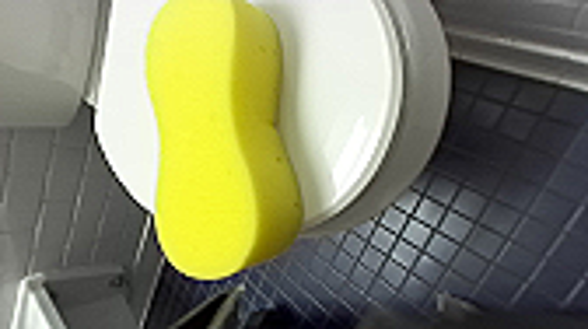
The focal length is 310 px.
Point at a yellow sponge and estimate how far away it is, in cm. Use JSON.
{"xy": [229, 208], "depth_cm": 22.3}
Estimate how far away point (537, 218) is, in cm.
51.4
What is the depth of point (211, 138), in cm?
23.5
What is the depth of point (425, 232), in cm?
62.0
